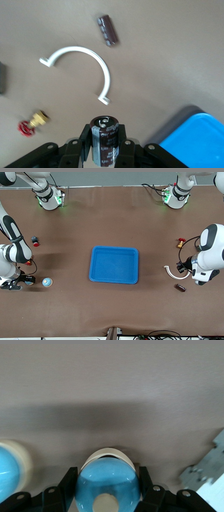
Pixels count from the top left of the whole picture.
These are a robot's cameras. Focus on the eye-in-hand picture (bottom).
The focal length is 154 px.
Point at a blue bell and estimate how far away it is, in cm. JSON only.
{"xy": [108, 484], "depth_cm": 11.8}
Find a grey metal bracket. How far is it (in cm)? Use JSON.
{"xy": [216, 462], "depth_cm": 13.6}
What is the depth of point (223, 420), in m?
0.15
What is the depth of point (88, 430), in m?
0.16
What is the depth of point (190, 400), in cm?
15.2
